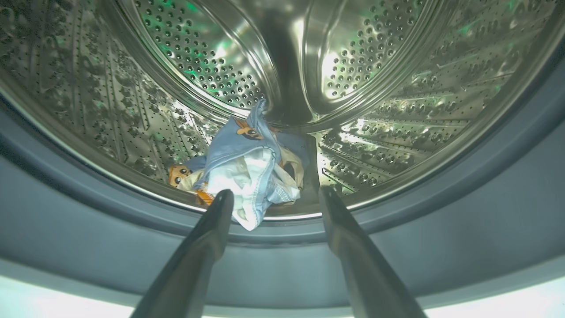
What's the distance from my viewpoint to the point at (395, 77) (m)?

roughly 0.333 m

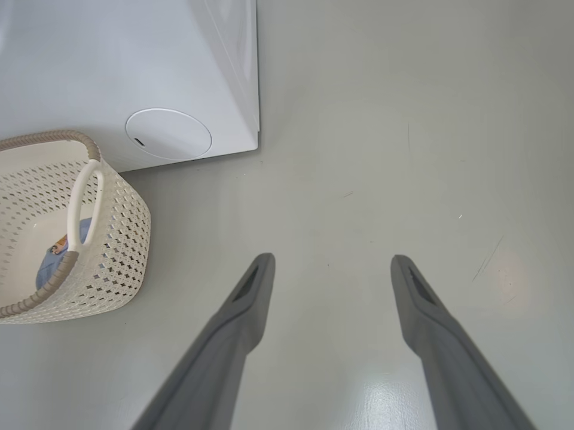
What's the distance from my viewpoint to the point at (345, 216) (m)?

roughly 0.403 m

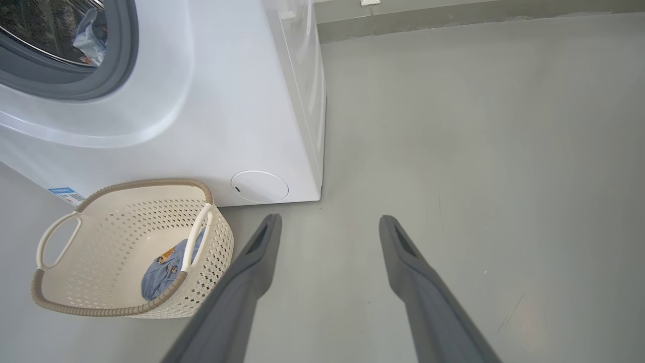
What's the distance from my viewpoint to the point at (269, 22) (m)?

roughly 0.245 m

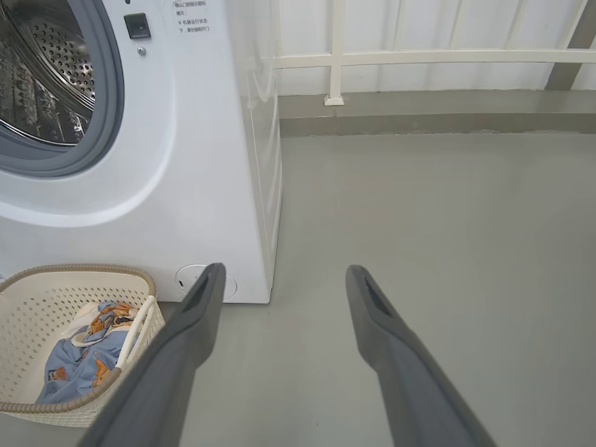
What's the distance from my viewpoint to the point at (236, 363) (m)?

roughly 0.488 m

